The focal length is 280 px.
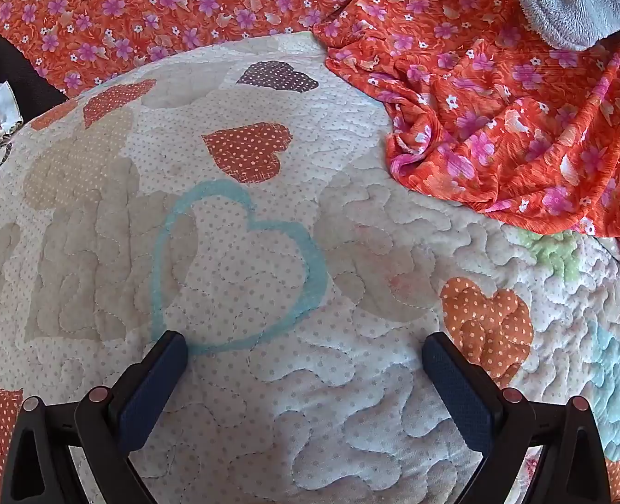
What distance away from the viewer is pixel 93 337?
0.095 metres

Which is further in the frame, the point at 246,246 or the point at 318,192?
the point at 318,192

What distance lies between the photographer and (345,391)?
9.6 cm

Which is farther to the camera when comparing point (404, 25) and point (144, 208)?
point (404, 25)

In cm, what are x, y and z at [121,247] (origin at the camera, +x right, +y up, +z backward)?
(-9.7, 0.2, -12.2)

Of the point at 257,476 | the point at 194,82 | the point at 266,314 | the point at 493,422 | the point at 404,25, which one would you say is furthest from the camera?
the point at 404,25

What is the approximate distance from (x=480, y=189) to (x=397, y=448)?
0.142 metres

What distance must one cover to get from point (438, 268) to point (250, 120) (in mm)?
156

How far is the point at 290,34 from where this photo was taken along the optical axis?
12.61 inches

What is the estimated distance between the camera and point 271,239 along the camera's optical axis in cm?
13.3

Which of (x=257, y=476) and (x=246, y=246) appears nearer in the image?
(x=257, y=476)

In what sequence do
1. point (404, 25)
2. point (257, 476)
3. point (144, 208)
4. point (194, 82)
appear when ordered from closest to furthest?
point (257, 476), point (144, 208), point (194, 82), point (404, 25)

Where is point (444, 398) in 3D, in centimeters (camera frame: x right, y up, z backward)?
(4.8, -5.2, -8.2)

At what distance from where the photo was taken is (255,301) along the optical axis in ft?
0.378

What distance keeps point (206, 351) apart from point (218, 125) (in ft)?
0.497

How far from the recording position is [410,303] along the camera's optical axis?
11.7cm

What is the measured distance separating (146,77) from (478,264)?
1.134 ft

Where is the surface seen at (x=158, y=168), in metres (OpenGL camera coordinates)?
(-0.094, 0.052, -0.153)

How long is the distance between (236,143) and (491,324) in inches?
7.03

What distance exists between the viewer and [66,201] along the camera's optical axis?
0.437 ft

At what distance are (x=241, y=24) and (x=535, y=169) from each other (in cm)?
39.7

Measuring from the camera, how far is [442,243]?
0.451ft

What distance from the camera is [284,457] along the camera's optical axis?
80 millimetres
